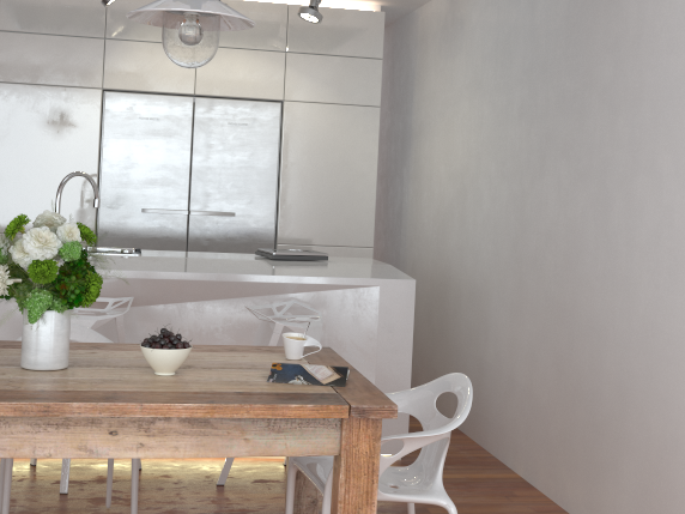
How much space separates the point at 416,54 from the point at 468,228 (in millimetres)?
1697

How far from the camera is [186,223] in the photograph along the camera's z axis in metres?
6.67

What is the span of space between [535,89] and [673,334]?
5.45 ft

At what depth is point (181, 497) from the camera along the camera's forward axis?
14.3ft

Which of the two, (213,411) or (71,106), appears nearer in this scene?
(213,411)

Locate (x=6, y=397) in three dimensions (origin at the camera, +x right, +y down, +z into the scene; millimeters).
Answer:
(-814, 338, 2599)

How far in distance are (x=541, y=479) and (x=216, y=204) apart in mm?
2901

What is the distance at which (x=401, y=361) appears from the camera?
16.4ft

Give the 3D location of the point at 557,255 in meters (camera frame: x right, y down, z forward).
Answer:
(0.93, -0.01, 4.60)

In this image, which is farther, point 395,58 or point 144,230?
point 395,58

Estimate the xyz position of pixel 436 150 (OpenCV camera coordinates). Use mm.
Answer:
(574, -652, 6462)

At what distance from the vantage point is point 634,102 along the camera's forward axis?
155 inches

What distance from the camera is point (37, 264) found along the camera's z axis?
2.91 meters

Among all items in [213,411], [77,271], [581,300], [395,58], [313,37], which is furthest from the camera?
[395,58]

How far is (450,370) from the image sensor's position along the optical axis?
238 inches

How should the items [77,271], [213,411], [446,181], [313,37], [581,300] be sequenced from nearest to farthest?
[213,411]
[77,271]
[581,300]
[446,181]
[313,37]

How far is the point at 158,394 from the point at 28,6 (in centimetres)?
435

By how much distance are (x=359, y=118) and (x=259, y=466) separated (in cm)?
271

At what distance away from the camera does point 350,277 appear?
4.94 metres

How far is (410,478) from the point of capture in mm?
3407

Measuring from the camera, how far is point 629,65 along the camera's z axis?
13.0ft

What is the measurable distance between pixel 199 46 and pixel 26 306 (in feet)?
2.83
